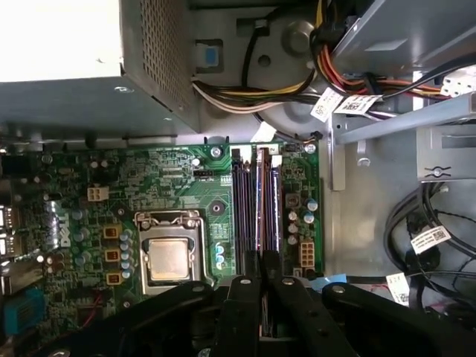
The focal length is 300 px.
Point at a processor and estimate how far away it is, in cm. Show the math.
Position in the image: (166, 258)
Edge pixels: (167, 237), (168, 280)
Size in the image = sqrt((168 - 167)**2 + (280 - 237)**2) = 43 px
Physical size ~ 3.4 cm
Depth = focal length * physical size / size in the image = 300 * 3.4 / 43 = 23.7 cm
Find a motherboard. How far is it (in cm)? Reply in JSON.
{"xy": [187, 200], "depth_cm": 22.8}
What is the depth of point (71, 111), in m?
0.13
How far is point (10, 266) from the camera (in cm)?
21.6
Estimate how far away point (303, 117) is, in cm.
23.6
